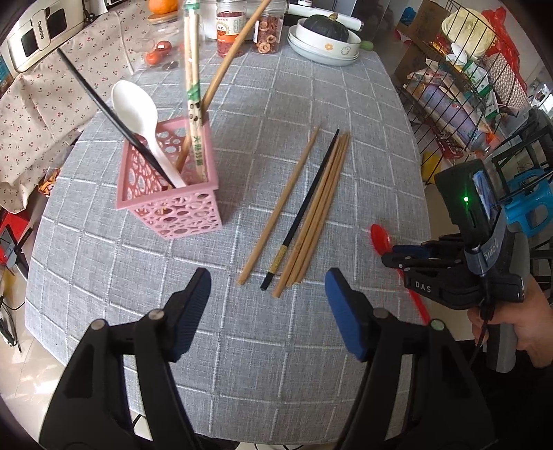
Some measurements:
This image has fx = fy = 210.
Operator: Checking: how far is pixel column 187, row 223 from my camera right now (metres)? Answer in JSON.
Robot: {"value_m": 0.189}
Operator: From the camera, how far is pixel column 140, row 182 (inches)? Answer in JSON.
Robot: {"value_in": 6.3}
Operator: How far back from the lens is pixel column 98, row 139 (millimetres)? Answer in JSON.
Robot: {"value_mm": 247}
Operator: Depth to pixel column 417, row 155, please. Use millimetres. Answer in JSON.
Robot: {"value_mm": 308}
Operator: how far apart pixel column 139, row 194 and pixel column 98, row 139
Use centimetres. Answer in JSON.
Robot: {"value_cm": 21.8}
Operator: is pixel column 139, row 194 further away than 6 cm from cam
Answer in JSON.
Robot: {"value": true}
